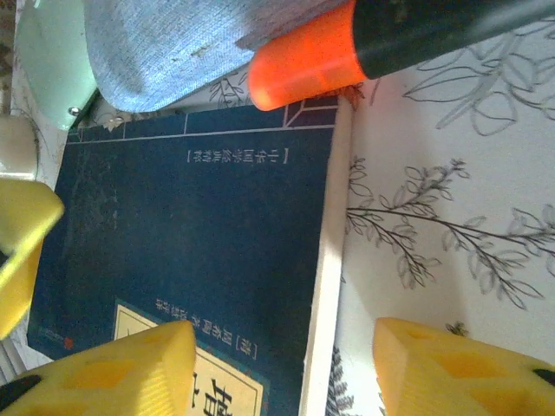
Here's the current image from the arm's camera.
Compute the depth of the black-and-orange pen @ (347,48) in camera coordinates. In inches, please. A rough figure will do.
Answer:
3 inches.
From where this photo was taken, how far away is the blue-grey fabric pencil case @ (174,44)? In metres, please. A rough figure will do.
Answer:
0.10 metres.
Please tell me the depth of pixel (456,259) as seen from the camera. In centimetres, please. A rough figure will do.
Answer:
8 centimetres.
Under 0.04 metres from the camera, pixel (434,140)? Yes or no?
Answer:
No.
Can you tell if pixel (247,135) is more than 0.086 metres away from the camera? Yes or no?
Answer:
Yes.
